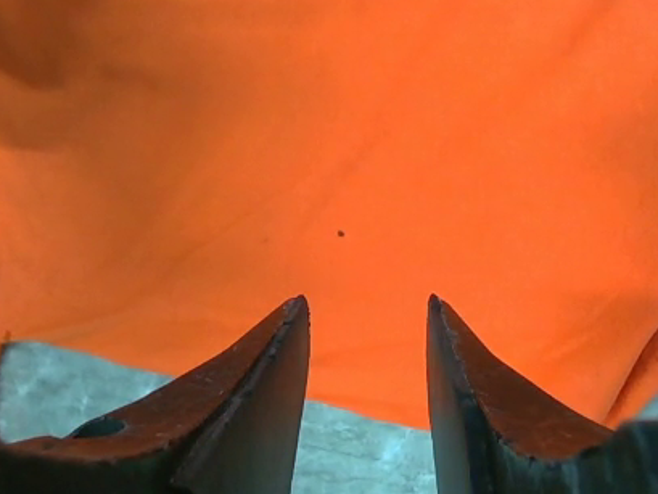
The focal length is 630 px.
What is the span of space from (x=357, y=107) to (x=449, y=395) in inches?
7.69

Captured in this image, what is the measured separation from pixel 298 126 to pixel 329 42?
0.129 ft

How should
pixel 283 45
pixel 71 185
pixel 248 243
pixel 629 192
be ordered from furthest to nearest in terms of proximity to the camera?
pixel 71 185, pixel 248 243, pixel 283 45, pixel 629 192

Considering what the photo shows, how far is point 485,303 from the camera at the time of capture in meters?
0.26

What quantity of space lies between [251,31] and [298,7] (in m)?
0.03

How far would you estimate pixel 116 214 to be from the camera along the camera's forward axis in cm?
34.7

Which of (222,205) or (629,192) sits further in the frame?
(222,205)

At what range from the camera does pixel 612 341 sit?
232 millimetres

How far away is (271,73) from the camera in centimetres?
29.0

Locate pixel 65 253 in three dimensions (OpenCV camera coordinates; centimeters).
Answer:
(-14.8, 0.3, 37.1)

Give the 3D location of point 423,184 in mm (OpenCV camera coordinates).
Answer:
(40, -27, 264)

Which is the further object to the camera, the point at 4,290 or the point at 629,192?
the point at 4,290

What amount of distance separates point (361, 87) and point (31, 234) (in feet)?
0.73

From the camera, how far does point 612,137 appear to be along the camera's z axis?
22.6 cm

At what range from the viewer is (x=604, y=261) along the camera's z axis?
0.23m

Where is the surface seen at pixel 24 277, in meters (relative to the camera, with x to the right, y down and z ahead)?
(-0.177, 0.018, 0.387)

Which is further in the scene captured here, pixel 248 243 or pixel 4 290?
pixel 4 290

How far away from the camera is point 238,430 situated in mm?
88

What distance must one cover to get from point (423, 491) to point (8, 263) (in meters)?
0.27

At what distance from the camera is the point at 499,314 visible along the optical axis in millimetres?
258

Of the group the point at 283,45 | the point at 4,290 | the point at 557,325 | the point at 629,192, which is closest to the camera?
the point at 629,192

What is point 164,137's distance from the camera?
324mm

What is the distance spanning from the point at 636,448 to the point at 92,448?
5.4 centimetres
